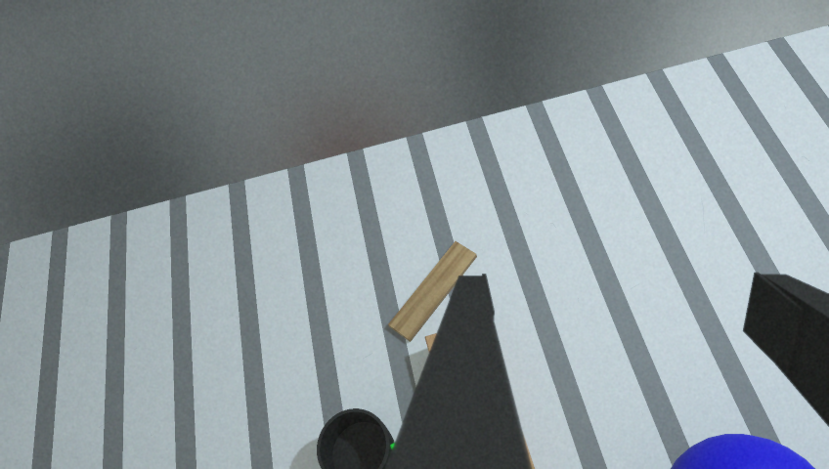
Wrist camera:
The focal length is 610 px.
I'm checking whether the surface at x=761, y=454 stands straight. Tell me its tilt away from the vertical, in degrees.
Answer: 50
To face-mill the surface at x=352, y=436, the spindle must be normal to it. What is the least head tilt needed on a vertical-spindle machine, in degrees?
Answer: 0
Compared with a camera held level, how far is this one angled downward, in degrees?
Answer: 61
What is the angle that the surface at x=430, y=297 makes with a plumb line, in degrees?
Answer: 90
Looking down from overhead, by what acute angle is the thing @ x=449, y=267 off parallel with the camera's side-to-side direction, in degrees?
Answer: 52
